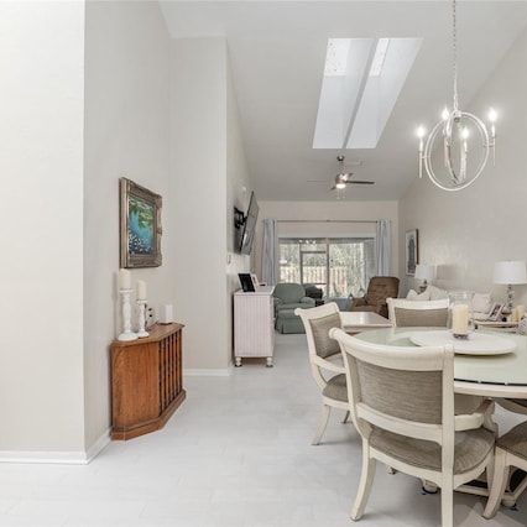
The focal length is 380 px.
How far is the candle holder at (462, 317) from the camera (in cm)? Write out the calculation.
Edge pixels: (460, 290), (460, 339)
True size ~ 27.7 cm
Apparent size = 339 - 290 = 49 px
Depth = focal length * true size / apparent size = 380 * 27.7 / 49 = 214.8 cm
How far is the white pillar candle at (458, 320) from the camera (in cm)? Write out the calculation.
Edge pixels: (460, 303), (460, 336)
True size ~ 18.6 cm
Apparent size = 336 - 303 = 33 px
Depth = focal length * true size / apparent size = 380 * 18.6 / 33 = 214.2 cm
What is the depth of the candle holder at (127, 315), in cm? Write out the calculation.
Edge pixels: (127, 289), (127, 341)
True size ~ 36.8 cm
Apparent size = 341 - 289 = 52 px
Depth = focal length * true size / apparent size = 380 * 36.8 / 52 = 268.9 cm
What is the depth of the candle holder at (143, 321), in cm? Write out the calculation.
Edge pixels: (143, 299), (142, 337)
True size ~ 28.4 cm
Apparent size = sqrt((143 - 142)**2 + (337 - 299)**2) = 38 px
Depth = focal length * true size / apparent size = 380 * 28.4 / 38 = 284.0 cm
